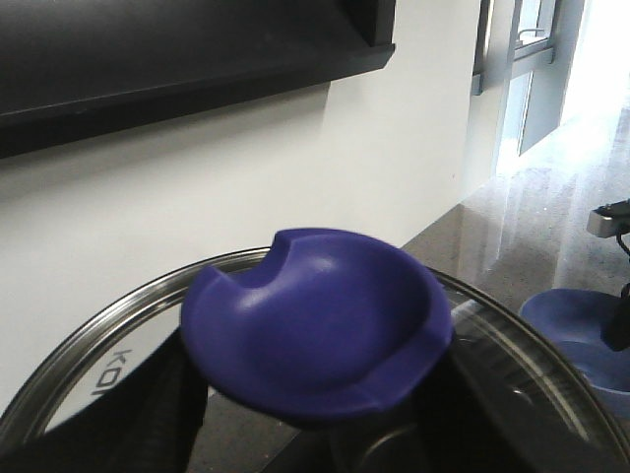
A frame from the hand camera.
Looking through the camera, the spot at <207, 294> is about 11 cm away.
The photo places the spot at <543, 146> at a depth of 121 cm.
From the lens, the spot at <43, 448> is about 6 cm away.
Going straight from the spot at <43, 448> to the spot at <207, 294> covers 5 cm.
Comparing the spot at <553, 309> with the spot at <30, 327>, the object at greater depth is the spot at <553, 309>.
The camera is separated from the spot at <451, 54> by 72 cm.
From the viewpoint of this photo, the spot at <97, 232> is 36 cm away.
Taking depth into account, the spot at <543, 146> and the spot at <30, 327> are 119 cm apart.
